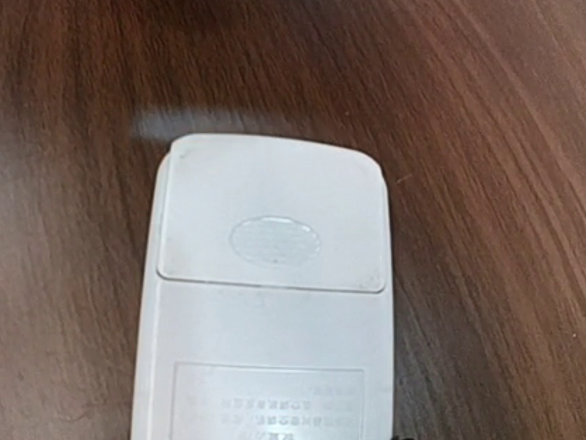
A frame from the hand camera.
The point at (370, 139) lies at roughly 5.2 in from the camera.
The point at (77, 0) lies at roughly 5.1 in from the camera.
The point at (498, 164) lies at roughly 5.4 in from the camera.
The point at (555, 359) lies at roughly 4.8 in from the camera.
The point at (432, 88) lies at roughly 5.6 in from the camera.
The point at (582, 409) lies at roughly 4.7 in from the camera.
